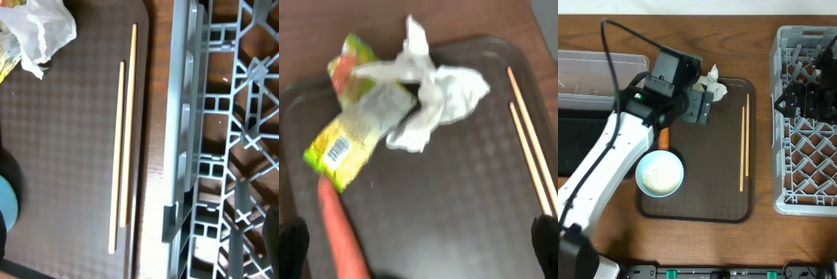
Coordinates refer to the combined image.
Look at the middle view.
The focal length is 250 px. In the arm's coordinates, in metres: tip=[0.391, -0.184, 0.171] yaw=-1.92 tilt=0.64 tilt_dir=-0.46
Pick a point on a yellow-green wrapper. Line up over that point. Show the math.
Yellow-green wrapper: at (357, 127)
Spot straight below the gripper: (405, 200)
Error right in the picture: about -0.051 m
Error up in the picture: about 0.072 m
Picture right, in the arm's axes = (cos(yaw), sin(yaw)) = (cos(-1.92), sin(-1.92)) = (-0.342, -0.940)
Picture up, in the arm's axes = (-sin(yaw), cos(yaw)) = (0.940, -0.342)
Move = error right * picture right + error up * picture up = -0.051 * (-0.342, -0.940) + 0.072 * (0.940, -0.342) = (0.085, 0.023) m
Goal = tip + move = (0.391, -0.184) + (0.085, 0.023) = (0.476, -0.161) m
Length of the move = sqrt(0.085^2 + 0.023^2) = 0.088 m
Lined up before the move (within 0.02 m)? 0.088 >= 0.02, so no
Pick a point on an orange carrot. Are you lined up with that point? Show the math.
Orange carrot: at (342, 232)
Spot straight below the gripper: (405, 200)
Error right in the picture: about -0.060 m
Error up in the picture: about -0.028 m
Picture right, in the arm's axes = (cos(yaw), sin(yaw)) = (cos(-1.92), sin(-1.92)) = (-0.342, -0.940)
Picture up, in the arm's axes = (-sin(yaw), cos(yaw)) = (0.940, -0.342)
Move = error right * picture right + error up * picture up = -0.060 * (-0.342, -0.940) + (-0.028) * (0.940, -0.342) = (-0.006, 0.066) m
Goal = tip + move = (0.391, -0.184) + (-0.006, 0.066) = (0.385, -0.118) m
Length of the move = sqrt((-0.006)^2 + 0.066^2) = 0.066 m
Lined up (within 0.02 m)? 0.066 >= 0.02, so no
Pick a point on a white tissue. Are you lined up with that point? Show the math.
White tissue: at (438, 101)
Spot straight below the gripper: (405, 200)
Error right in the picture: about 0.024 m
Error up in the picture: about 0.089 m
Picture right, in the arm's axes = (cos(yaw), sin(yaw)) = (cos(-1.92), sin(-1.92)) = (-0.342, -0.940)
Picture up, in the arm's axes = (-sin(yaw), cos(yaw)) = (0.940, -0.342)
Move = error right * picture right + error up * picture up = 0.024 * (-0.342, -0.940) + 0.089 * (0.940, -0.342) = (0.075, -0.053) m
Goal = tip + move = (0.391, -0.184) + (0.075, -0.053) = (0.466, -0.237) m
Length of the move = sqrt(0.075^2 + (-0.053)^2) = 0.092 m
Lined up (within 0.02 m)? 0.092 >= 0.02, so no
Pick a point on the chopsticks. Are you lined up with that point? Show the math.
Chopsticks: at (530, 156)
Spot straight below the gripper: (405, 200)
Error right in the picture: about 0.137 m
Error up in the picture: about 0.049 m
Picture right, in the arm's axes = (cos(yaw), sin(yaw)) = (cos(-1.92), sin(-1.92)) = (-0.342, -0.940)
Picture up, in the arm's axes = (-sin(yaw), cos(yaw)) = (0.940, -0.342)
Move = error right * picture right + error up * picture up = 0.137 * (-0.342, -0.940) + 0.049 * (0.940, -0.342) = (-0.001, -0.146) m
Goal = tip + move = (0.391, -0.184) + (-0.001, -0.146) = (0.390, -0.330) m
Length of the move = sqrt((-0.001)^2 + (-0.146)^2) = 0.146 m
Lined up (within 0.02 m)? 0.146 >= 0.02, so no
